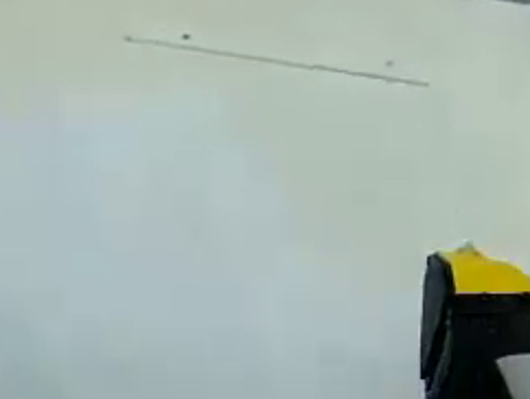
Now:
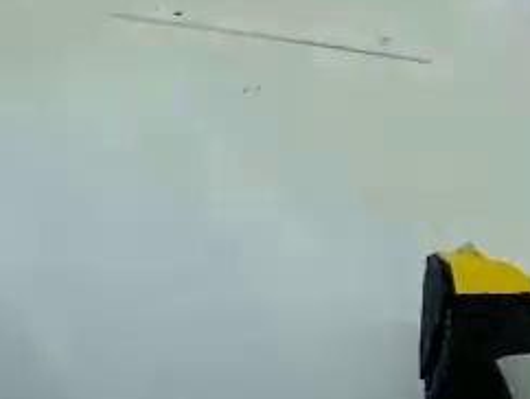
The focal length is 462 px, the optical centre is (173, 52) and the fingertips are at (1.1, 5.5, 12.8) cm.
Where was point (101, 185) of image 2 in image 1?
[106, 206]
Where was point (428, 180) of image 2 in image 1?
[426, 202]
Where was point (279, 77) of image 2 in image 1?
[284, 97]
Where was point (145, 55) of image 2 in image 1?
[152, 74]
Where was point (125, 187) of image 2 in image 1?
[130, 208]
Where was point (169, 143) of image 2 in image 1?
[174, 166]
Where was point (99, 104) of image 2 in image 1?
[106, 127]
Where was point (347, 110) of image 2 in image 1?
[349, 134]
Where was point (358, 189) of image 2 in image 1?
[358, 210]
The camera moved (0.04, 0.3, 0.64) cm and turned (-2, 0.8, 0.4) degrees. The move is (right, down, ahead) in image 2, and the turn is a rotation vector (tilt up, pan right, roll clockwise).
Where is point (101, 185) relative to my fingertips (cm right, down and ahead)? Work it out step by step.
Same point in image 1: (106, 206)
Lens distortion: small
With the camera's turn undone = (106, 206) rotated by (2, -0.8, -0.4) degrees = (101, 189)
Disparity in y = 189 - 185 = 4 px, too small to triangulate
Depth ≈ 18.9 cm
Right of the camera ≈ -3.0 cm
Down from the camera ≈ 5.7 cm
Offset = (right, down, depth) - fingertips = (-3.0, 5.7, 18.9) - (1.1, 5.5, 12.8) = (-4.1, 0.2, 6.1) cm
If I closed now, would that point be between the fingertips? no
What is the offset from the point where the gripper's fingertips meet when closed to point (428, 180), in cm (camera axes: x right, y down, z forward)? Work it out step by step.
Same point in image 1: (426, 202)
Lens distortion: too large to triangulate
Depth ≈ 18.4 cm
Right of the camera ≈ 11.8 cm
Down from the camera ≈ 5.9 cm
Offset = (right, down, depth) - fingertips = (11.8, 5.9, 18.4) - (1.1, 5.5, 12.8) = (10.7, 0.4, 5.6) cm
If I closed now, would that point be between the fingertips? no
